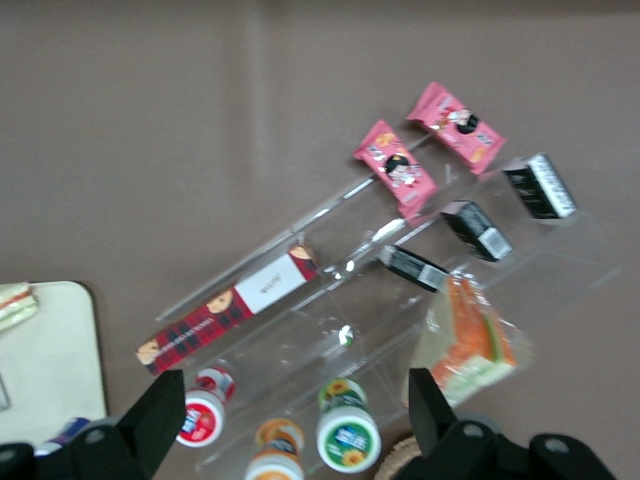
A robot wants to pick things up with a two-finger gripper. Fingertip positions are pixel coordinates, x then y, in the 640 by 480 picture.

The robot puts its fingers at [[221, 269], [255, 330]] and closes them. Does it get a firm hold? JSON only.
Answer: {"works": true}

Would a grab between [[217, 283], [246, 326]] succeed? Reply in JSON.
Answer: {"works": true}

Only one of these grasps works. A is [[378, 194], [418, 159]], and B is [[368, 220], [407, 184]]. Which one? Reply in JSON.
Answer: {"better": "A", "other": "finger_hits_object"}

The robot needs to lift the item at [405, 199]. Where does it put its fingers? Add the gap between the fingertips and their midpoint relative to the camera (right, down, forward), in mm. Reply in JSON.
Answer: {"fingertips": [[366, 187], [421, 157]], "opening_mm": 85, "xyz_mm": [93, -91, 517]}

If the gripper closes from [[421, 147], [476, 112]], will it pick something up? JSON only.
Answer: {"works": true}

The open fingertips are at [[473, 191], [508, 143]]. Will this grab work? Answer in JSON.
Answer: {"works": false, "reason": "slips"}

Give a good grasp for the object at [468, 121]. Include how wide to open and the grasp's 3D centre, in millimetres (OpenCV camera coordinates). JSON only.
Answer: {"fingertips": [[430, 157], [471, 107]], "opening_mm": 86, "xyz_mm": [170, -145, 515]}

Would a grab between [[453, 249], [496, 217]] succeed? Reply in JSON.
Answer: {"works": true}

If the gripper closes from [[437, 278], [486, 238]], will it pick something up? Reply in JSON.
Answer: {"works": false, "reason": "finger_hits_object"}

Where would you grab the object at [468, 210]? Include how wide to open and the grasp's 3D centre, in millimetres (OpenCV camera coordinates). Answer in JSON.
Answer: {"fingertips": [[448, 250], [498, 212]], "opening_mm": 73, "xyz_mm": [174, -11, 449]}

